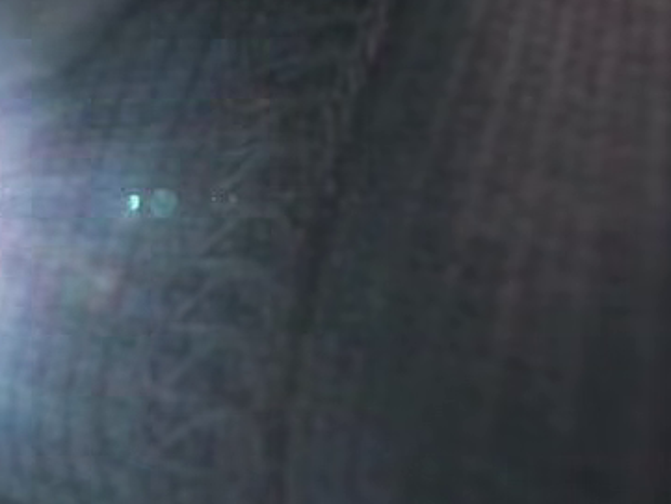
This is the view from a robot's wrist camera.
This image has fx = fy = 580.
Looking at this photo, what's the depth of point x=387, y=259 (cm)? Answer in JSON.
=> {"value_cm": 5.4}
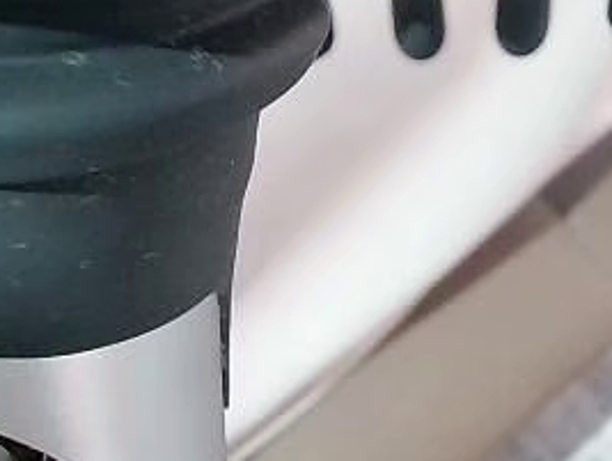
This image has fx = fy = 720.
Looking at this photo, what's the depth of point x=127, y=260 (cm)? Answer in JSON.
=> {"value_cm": 7.1}
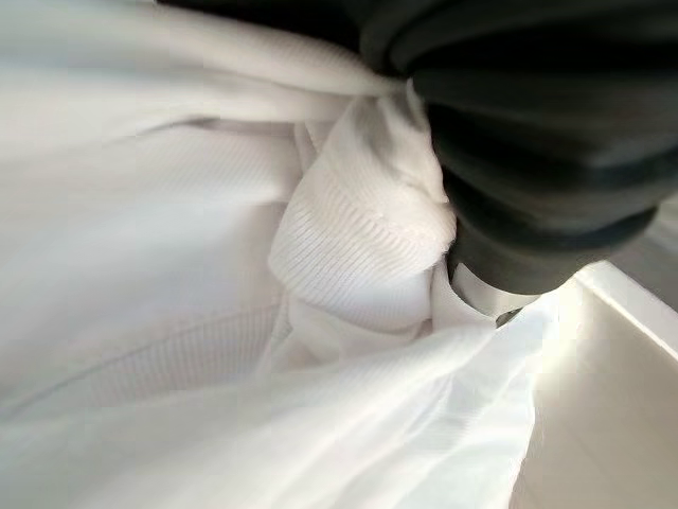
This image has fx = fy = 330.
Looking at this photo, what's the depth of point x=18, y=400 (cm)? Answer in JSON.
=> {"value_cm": 10.7}
